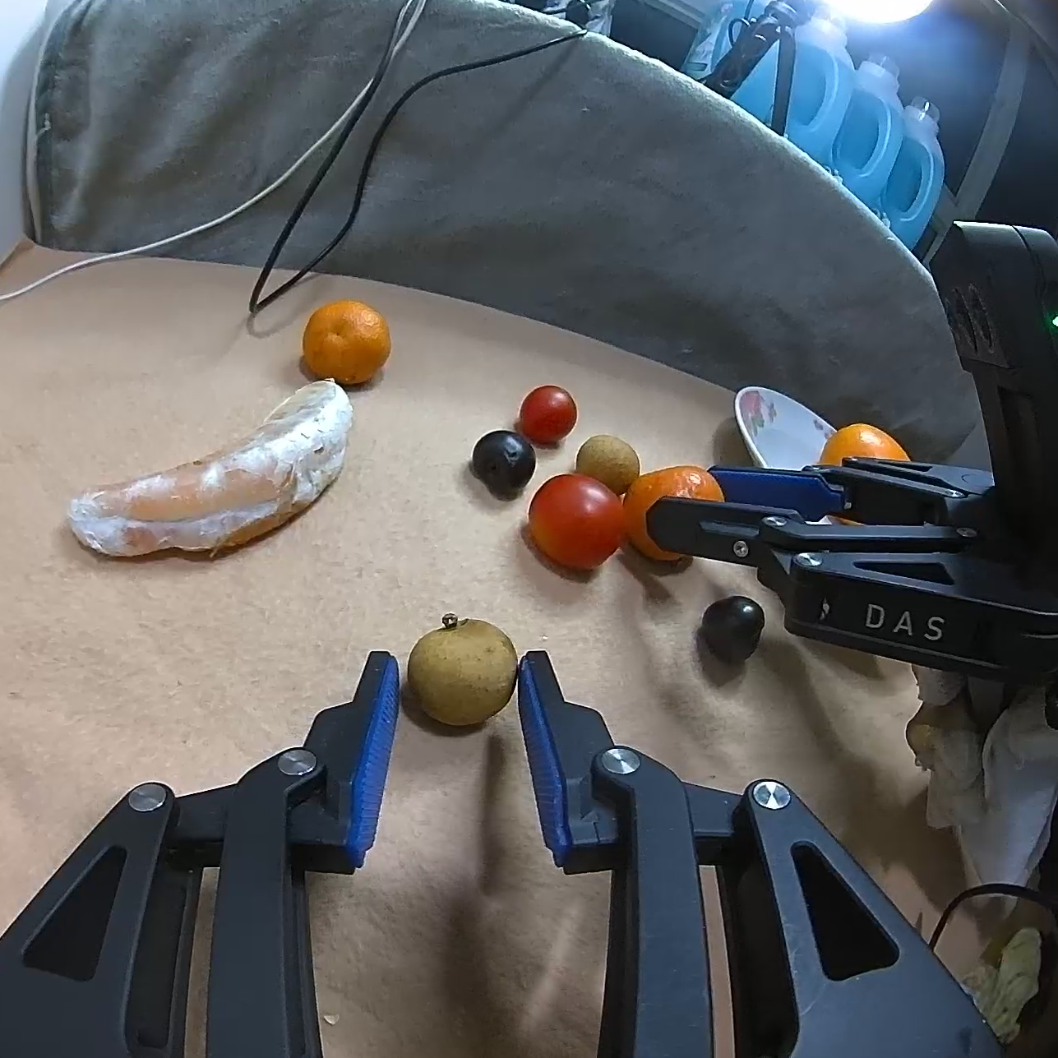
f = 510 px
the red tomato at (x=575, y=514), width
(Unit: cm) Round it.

Around 3 cm.

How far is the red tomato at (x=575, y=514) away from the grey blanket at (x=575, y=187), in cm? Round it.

Around 20 cm.

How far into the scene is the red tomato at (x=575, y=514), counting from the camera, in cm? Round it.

Around 16 cm.

